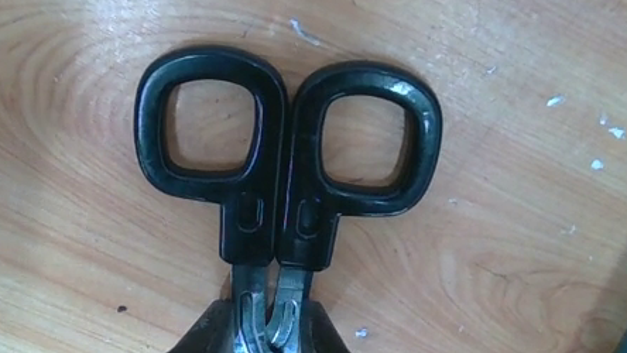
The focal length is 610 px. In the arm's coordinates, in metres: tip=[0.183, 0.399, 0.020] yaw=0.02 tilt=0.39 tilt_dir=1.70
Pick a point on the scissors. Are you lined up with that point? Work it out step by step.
Scissors: pixel (283, 204)
Going straight down, the gripper lands at: (268, 315)
Gap right in the picture ≈ 0.004 m
Gap up in the picture ≈ 0.031 m
Picture right, in the arm's axes = (cos(yaw), sin(yaw)) = (cos(0.02), sin(0.02)) = (1.000, 0.020)
Picture up, in the arm's axes = (-sin(yaw), cos(yaw)) = (-0.020, 1.000)
Move = gap right × picture right + gap up × picture up = 0.004 × (1.000, 0.020) + 0.031 × (-0.020, 1.000) = (0.003, 0.031) m
Target = tip + move = (0.183, 0.399) + (0.003, 0.031) = (0.186, 0.430) m
Length of the move = √(0.003² + 0.031²) = 0.031 m
Lined up (within 0.02 m)? 0.031 ≥ 0.02, so no
